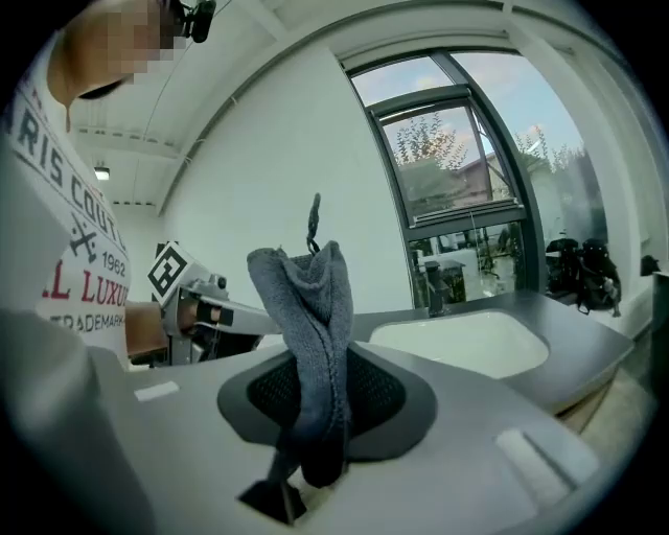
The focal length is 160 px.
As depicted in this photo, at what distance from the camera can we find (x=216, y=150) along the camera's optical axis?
3.822ft

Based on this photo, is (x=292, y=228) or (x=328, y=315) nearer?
(x=328, y=315)

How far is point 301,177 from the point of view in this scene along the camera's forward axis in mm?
772

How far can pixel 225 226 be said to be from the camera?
1130 millimetres

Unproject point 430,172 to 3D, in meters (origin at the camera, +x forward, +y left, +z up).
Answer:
(0.782, -0.596, 0.553)

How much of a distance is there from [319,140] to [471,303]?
3.342 ft

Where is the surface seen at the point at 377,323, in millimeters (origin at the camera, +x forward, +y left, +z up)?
(560, -175, -222)

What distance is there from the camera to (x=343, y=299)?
0.093 metres

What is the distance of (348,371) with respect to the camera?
0.085 metres

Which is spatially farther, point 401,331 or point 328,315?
point 401,331

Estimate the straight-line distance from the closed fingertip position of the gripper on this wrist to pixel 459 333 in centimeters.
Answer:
49.8

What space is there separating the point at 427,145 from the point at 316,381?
122.2cm

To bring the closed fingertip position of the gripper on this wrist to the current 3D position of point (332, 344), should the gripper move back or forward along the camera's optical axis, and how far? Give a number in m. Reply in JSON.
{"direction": "back", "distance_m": 0.025}

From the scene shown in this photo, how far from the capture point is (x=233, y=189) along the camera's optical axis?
104.8cm

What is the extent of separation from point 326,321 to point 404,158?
1.125 metres

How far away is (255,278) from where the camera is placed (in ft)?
0.293

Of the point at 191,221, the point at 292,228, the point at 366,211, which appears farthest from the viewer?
the point at 191,221

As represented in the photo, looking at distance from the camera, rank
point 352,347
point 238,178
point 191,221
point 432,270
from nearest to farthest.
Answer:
point 352,347 → point 432,270 → point 238,178 → point 191,221

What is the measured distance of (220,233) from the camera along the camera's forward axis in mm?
1181

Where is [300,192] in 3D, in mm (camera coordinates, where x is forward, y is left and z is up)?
(784, 163, 380)

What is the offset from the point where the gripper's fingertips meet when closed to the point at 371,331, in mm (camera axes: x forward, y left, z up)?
(405, -146, -179)

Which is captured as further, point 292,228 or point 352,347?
point 292,228

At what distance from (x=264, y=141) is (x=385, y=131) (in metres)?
0.818

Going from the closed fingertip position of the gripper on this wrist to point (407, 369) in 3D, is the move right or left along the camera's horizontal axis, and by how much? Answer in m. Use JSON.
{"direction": "right", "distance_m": 0.041}

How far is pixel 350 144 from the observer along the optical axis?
0.638 m

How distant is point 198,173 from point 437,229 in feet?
7.927

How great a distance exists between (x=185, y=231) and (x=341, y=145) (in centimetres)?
221.0
